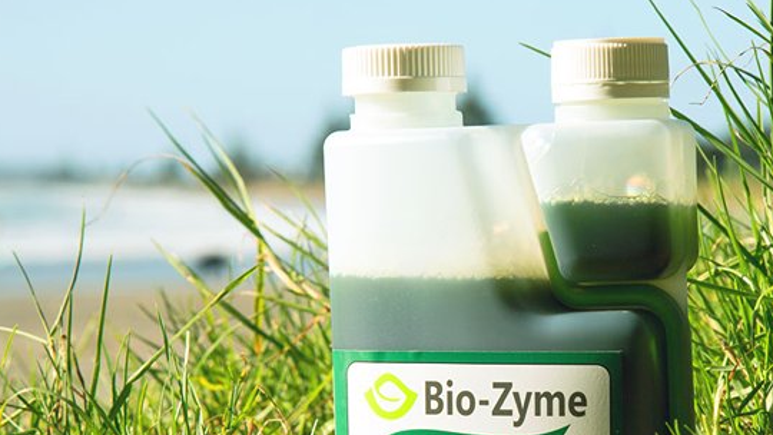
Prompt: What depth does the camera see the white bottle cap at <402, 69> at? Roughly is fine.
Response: 29 in

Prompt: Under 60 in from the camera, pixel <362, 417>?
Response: yes

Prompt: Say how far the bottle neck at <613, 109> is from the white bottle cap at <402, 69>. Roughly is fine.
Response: 3 in

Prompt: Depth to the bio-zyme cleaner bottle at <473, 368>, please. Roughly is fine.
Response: 29 in

